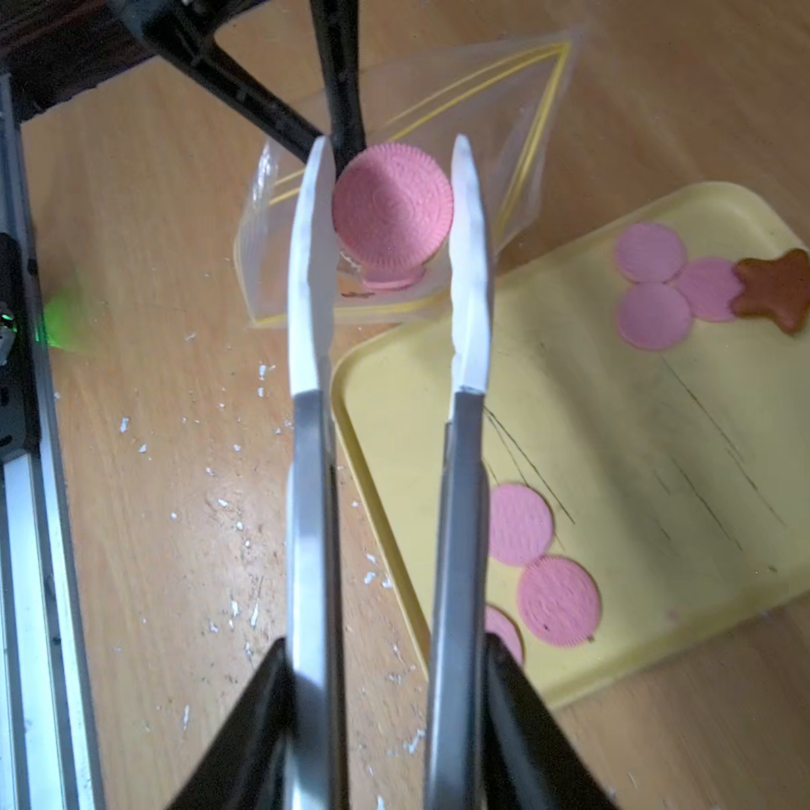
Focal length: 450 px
Compute the lateral displacement of the brown star cookie located at (782, 287) from the center of the fingertips. No need to be exact.
238 mm to the right
Compute the lateral displacement of the metal rail located at (1, 490) from the center of the fingertips. No need to be exact.
276 mm to the left
Compute the lateral displacement of the yellow tray located at (770, 455) from the center of the fingertips. No need to be exact.
220 mm to the right
